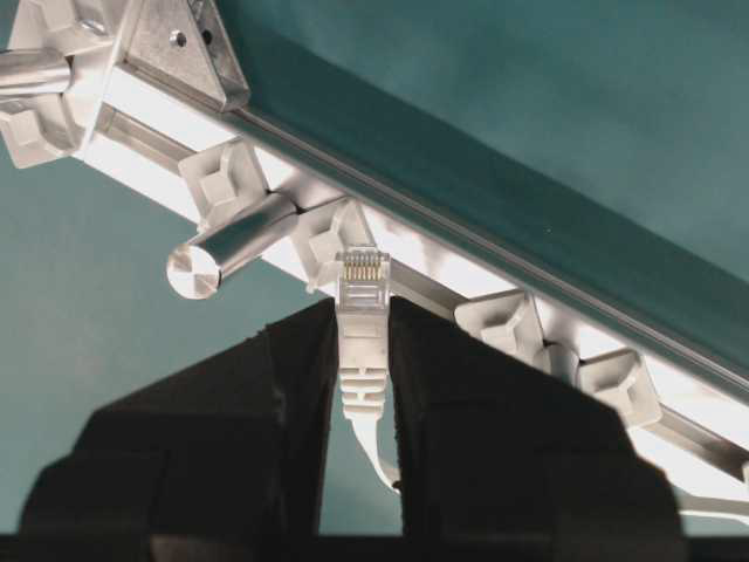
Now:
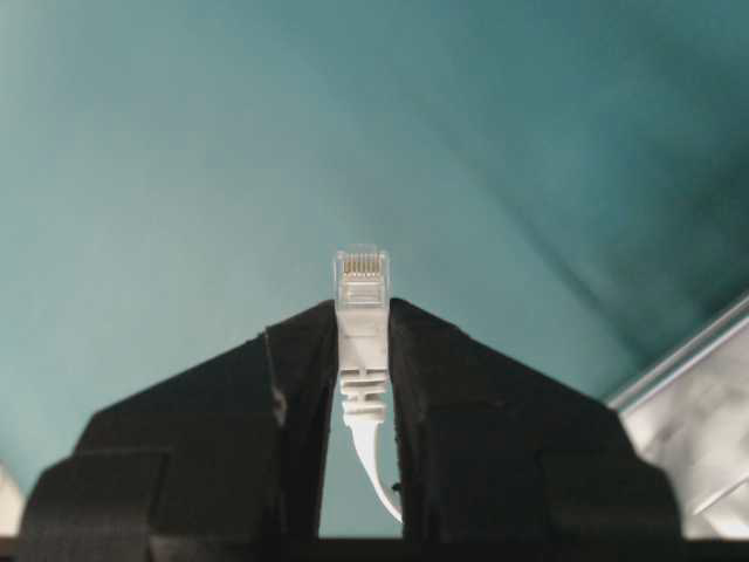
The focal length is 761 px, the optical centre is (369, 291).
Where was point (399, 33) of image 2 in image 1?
out of view
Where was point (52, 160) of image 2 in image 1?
out of view
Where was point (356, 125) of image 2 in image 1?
out of view
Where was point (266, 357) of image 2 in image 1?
on the gripper
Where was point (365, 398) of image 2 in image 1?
moved
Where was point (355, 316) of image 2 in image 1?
moved
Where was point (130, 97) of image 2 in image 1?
out of view
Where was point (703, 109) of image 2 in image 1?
out of view
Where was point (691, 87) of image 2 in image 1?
out of view
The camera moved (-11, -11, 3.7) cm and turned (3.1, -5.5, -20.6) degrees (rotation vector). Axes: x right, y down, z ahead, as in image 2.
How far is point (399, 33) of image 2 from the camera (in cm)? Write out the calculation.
Same point in image 1: out of view, so can't triangulate
Estimated depth ≈ 22.3 cm
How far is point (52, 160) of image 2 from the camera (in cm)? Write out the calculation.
Same point in image 1: out of view, so can't triangulate
Estimated depth ≈ 28.5 cm
